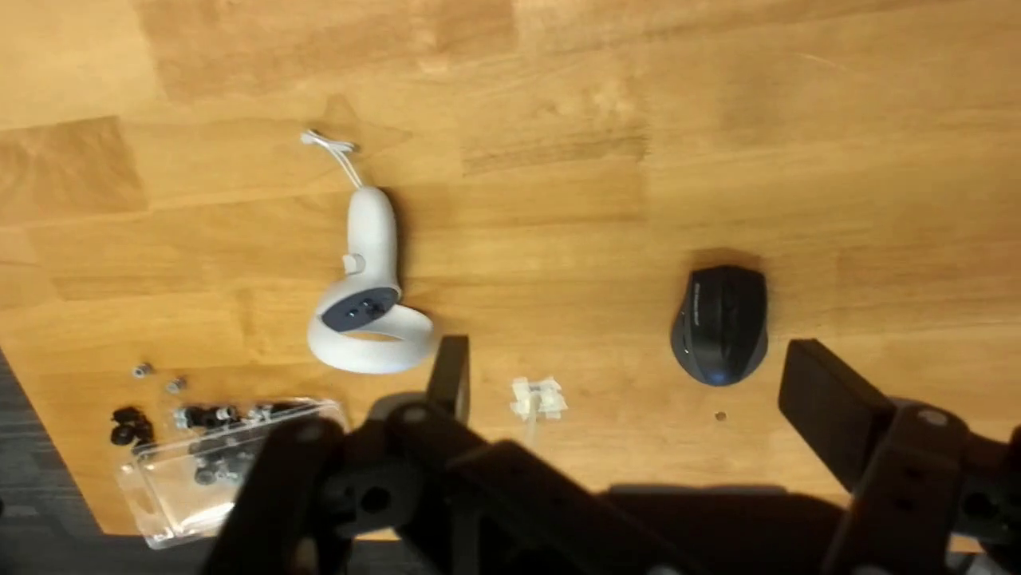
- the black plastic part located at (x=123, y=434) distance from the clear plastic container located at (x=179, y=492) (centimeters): 10.1
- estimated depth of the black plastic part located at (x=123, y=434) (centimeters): 59.3
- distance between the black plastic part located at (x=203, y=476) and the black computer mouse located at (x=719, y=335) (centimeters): 49.7
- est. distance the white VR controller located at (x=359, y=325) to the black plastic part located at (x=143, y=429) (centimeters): 29.6
